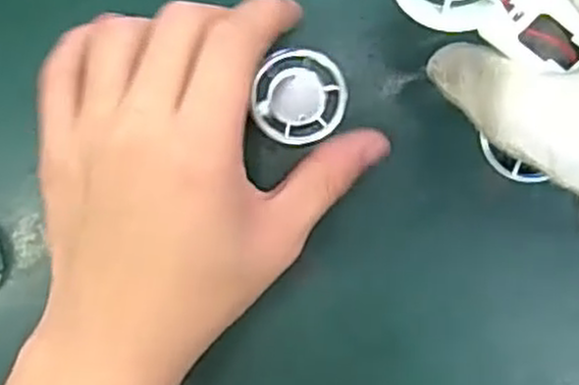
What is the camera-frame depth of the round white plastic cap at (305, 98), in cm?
31.7
